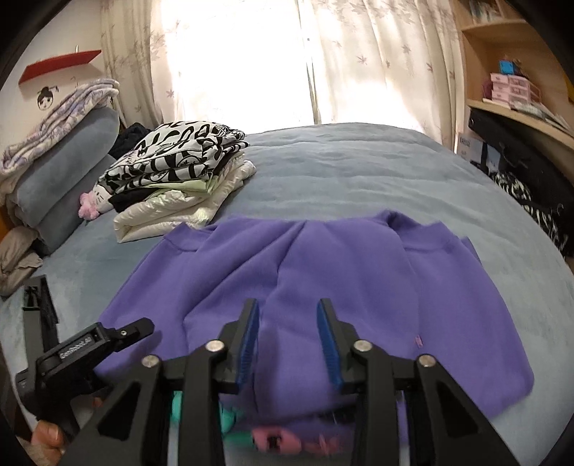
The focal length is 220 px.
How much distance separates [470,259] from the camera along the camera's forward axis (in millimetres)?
226

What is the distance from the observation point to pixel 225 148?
426 millimetres

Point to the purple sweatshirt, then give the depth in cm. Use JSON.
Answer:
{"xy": [323, 287], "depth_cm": 20.9}

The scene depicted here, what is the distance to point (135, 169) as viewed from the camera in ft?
1.102

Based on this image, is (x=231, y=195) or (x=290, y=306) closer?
(x=290, y=306)

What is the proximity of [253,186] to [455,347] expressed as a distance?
50.0 cm

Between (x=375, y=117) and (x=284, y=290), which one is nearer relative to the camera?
(x=284, y=290)

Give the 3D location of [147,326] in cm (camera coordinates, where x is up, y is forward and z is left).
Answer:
(-7.8, 17.6, 13.8)

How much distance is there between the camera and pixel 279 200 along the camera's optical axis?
0.443 metres

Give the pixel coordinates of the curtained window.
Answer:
[251,65]

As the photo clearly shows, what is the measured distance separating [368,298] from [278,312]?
0.271ft

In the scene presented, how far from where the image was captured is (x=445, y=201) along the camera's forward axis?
37.0 centimetres

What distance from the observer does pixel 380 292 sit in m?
0.188

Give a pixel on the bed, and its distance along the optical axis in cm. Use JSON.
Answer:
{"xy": [341, 172], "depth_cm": 51.6}

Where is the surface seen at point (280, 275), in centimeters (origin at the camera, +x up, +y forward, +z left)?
(-2.8, 22.4, 0.7)

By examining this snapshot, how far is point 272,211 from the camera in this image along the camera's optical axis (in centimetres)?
41.0

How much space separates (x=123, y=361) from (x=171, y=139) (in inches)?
19.44

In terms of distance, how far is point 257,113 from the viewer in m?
1.094

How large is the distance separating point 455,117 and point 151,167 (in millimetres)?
1372

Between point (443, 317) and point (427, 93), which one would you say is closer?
point (443, 317)
